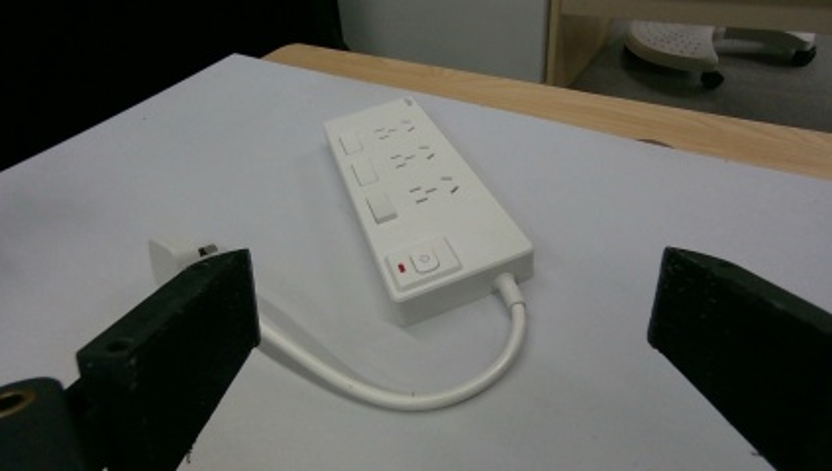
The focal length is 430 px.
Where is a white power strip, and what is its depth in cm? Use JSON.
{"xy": [446, 240], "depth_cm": 25.2}
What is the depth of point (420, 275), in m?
0.234
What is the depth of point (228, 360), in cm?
8.0
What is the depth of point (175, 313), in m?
0.067
